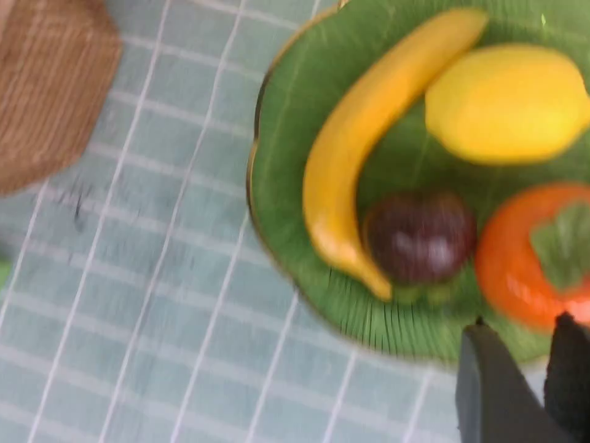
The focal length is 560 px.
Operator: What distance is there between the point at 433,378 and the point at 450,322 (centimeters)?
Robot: Roughly 4.8 cm.
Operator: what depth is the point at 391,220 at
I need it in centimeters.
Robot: Roughly 30.3 cm.
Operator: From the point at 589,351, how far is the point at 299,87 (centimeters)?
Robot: Roughly 27.6 cm.
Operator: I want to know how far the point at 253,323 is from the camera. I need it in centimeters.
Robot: Roughly 36.8 cm.
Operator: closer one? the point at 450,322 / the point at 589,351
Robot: The point at 589,351.
